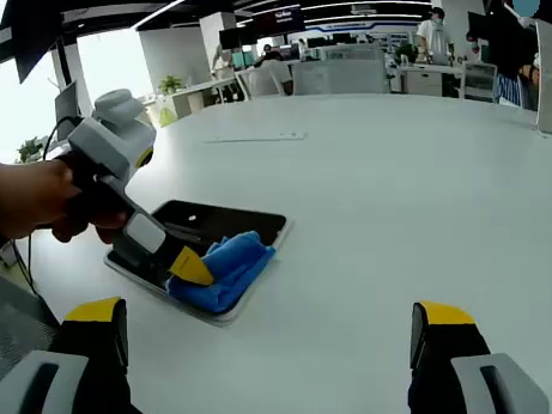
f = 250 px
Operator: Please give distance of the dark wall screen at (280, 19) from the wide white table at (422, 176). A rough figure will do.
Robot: The distance of the dark wall screen at (280, 19) from the wide white table at (422, 176) is about 497 cm.
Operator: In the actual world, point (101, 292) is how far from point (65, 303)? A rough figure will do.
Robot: The vector from point (101, 292) to point (65, 303) has a length of 6 cm.
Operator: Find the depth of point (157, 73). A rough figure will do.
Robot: The distance between the lens and point (157, 73) is 429 cm.
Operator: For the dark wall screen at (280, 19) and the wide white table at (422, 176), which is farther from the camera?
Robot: When the dark wall screen at (280, 19) and the wide white table at (422, 176) are compared by camera distance, the farther is the dark wall screen.
